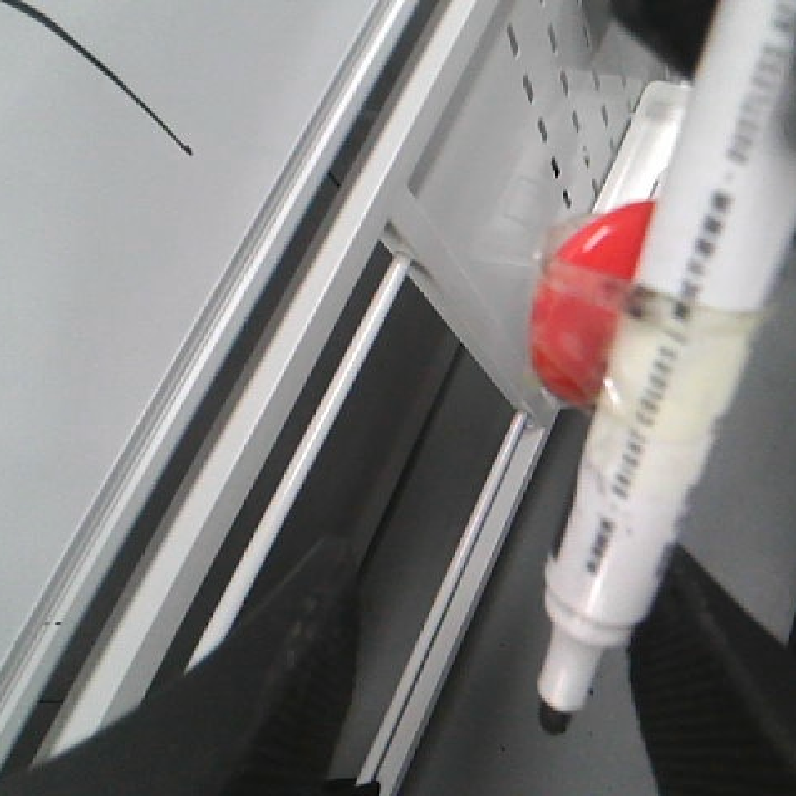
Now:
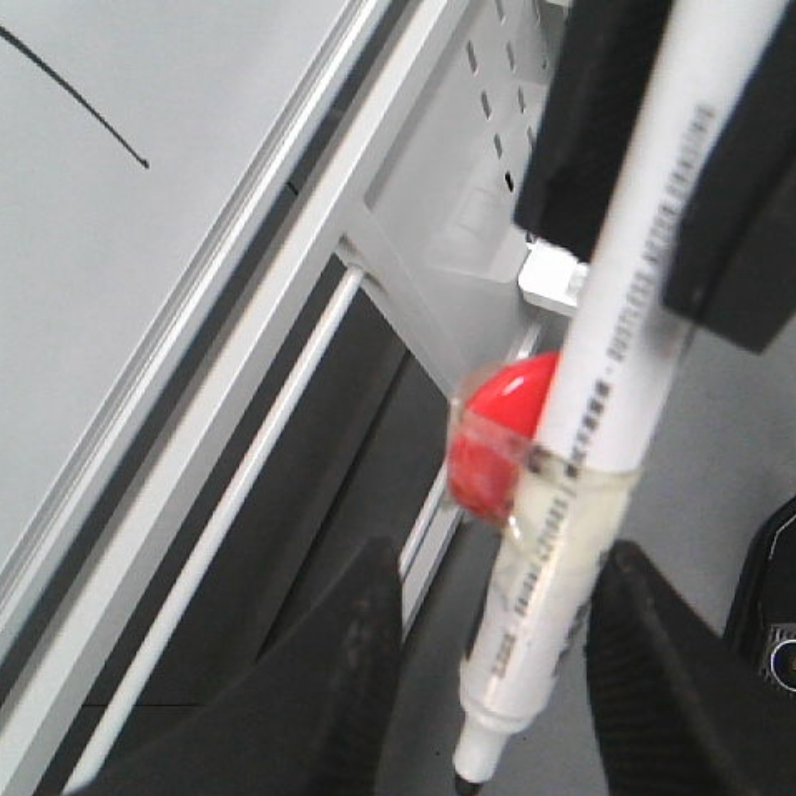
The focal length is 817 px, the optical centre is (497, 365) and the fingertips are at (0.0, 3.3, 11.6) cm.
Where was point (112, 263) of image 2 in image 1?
[158, 253]
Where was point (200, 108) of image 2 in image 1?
[240, 96]
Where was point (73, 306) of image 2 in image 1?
[122, 298]
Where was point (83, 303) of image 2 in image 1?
[132, 294]
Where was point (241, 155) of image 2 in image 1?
[280, 150]
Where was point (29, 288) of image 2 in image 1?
[77, 281]
